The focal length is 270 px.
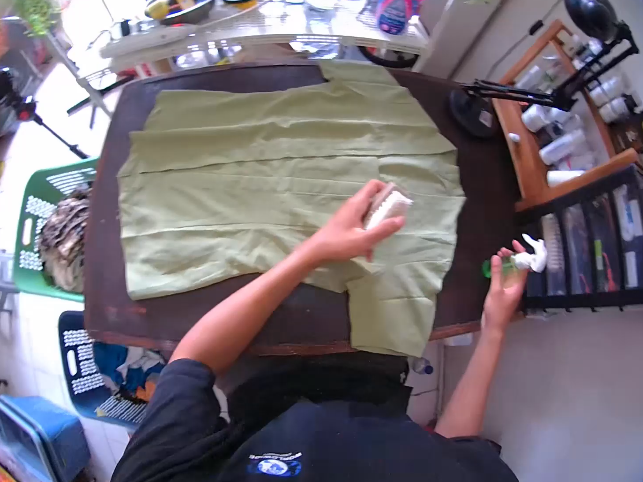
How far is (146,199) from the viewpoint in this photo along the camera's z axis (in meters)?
0.423

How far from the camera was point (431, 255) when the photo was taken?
0.454 m

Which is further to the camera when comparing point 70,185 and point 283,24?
point 70,185

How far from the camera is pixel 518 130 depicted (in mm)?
464

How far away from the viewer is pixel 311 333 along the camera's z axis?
446mm

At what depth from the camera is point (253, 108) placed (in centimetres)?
46.6

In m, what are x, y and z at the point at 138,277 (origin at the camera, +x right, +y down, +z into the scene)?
(-0.314, 0.064, 0.386)

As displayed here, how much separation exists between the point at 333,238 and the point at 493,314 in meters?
0.312

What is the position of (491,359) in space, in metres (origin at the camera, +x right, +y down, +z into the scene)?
(0.310, 0.212, 0.385)

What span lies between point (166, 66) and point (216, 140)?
503 millimetres

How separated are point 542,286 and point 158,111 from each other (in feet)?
2.877

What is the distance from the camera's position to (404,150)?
0.503 m

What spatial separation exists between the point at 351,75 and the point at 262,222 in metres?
0.370

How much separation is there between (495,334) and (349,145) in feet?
1.447

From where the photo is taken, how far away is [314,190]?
0.469 metres

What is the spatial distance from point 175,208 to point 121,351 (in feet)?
2.554

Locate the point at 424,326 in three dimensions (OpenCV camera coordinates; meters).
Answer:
(0.186, 0.153, 0.444)

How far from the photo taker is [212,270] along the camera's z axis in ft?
1.348

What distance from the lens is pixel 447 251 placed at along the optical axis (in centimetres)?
46.0
